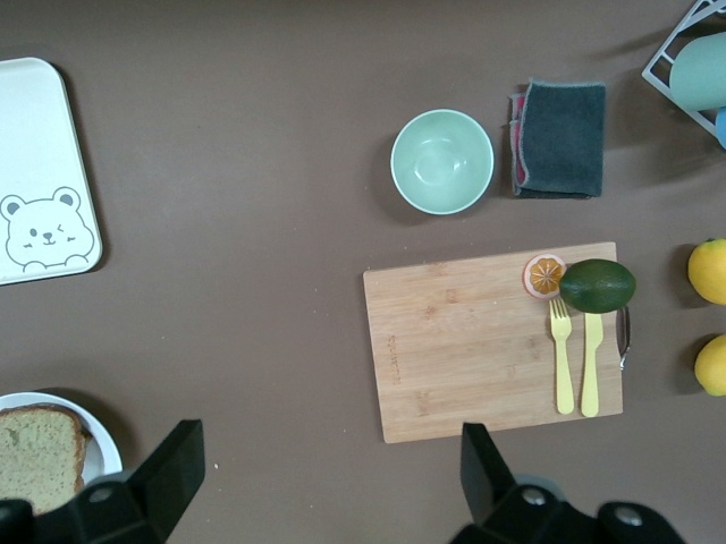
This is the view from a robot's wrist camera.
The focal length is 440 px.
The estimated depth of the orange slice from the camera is 56.0 cm.
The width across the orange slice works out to 4.7 cm.
